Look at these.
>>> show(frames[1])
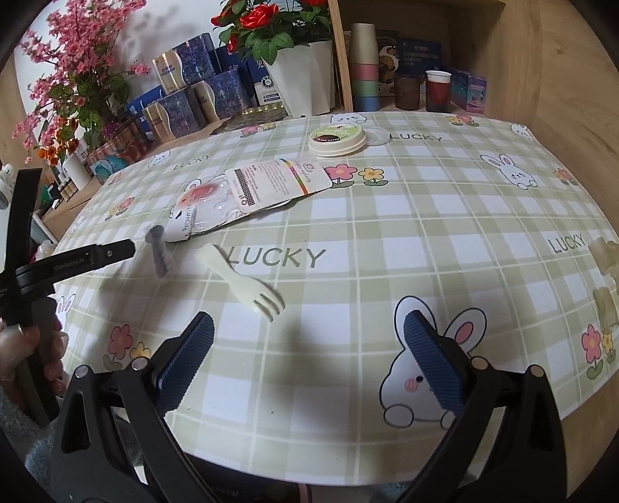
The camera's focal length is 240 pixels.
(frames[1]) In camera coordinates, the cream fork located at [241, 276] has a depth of 203 mm.
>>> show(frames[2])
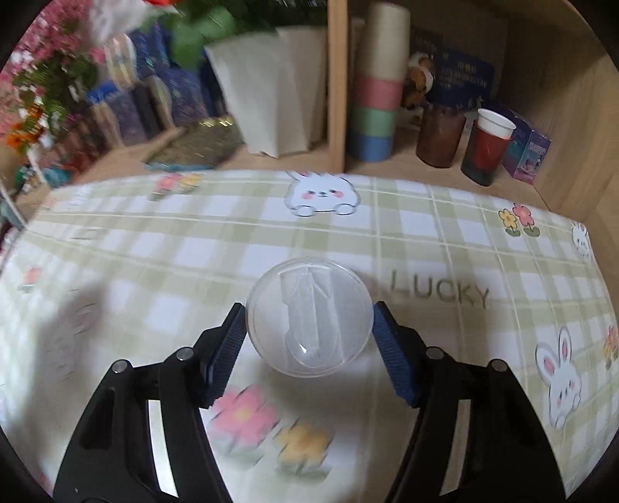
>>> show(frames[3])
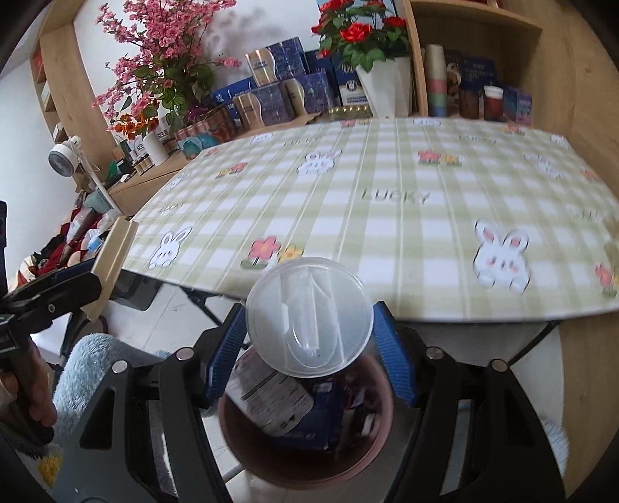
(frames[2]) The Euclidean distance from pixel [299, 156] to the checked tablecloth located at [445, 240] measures 241 mm.
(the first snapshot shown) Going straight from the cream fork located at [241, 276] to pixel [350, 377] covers 124 mm.
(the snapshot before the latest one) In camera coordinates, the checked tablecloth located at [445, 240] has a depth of 197 mm.
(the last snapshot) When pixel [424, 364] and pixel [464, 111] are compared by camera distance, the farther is pixel [464, 111].
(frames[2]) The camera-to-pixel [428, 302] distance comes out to 159 mm.
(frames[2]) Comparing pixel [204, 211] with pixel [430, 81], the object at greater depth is pixel [430, 81].
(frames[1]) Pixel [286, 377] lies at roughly 142 mm from the camera.
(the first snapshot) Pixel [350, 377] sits 135 mm from the camera.
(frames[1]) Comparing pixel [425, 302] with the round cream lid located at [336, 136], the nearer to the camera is pixel [425, 302].
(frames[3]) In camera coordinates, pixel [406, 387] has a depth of 66 mm.
